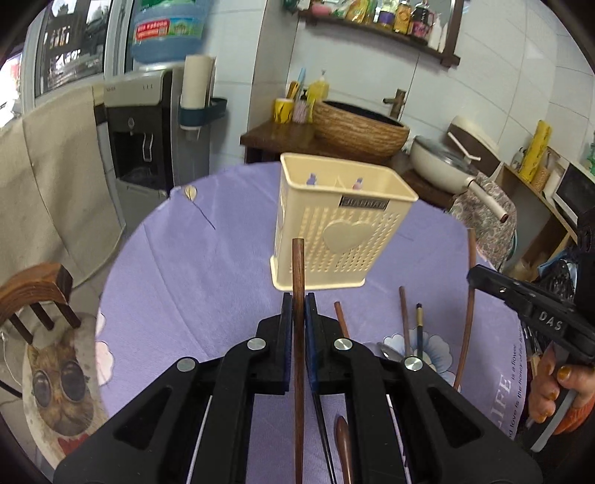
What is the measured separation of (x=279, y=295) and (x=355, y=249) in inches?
4.36

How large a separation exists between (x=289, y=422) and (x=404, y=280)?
27.2 centimetres

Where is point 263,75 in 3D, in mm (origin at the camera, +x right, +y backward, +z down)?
(-128, -694, -622)

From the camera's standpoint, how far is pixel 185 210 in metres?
0.365

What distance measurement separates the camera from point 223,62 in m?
0.606

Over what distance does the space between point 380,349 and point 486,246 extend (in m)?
0.832

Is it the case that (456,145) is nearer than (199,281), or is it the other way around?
(199,281)

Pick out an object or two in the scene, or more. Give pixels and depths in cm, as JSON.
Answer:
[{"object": "holder", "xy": [335, 227], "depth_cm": 22.6}]

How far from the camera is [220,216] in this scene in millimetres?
370

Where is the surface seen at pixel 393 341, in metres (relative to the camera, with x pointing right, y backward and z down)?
(0.124, -0.256, 0.131)

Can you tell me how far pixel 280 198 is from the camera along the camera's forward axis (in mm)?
241

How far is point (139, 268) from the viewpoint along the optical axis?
0.863 feet

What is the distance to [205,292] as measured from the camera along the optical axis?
0.265m

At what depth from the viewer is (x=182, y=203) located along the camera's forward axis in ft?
1.233

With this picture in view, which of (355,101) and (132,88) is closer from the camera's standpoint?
(132,88)

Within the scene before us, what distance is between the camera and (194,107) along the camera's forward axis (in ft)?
1.758

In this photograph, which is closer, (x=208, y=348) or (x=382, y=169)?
(x=208, y=348)

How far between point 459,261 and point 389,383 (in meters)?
0.456
